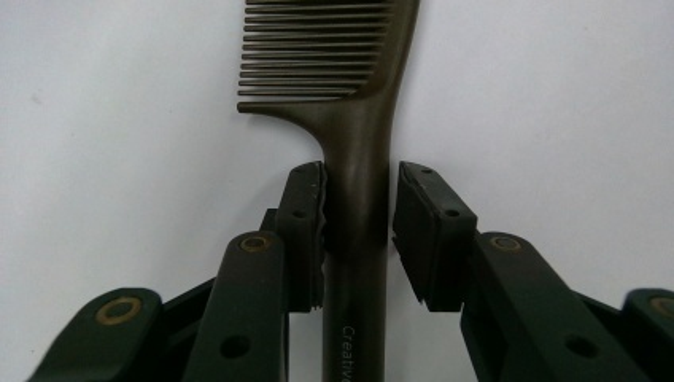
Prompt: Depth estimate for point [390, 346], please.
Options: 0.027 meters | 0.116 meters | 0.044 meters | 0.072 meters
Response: 0.116 meters

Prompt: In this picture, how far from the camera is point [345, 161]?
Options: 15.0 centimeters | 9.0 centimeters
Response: 9.0 centimeters

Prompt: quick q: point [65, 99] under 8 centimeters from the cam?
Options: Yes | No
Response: No

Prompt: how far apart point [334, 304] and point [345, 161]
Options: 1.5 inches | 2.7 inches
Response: 1.5 inches

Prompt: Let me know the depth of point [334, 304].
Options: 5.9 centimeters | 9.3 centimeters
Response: 9.3 centimeters

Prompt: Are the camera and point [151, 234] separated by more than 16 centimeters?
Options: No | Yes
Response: No

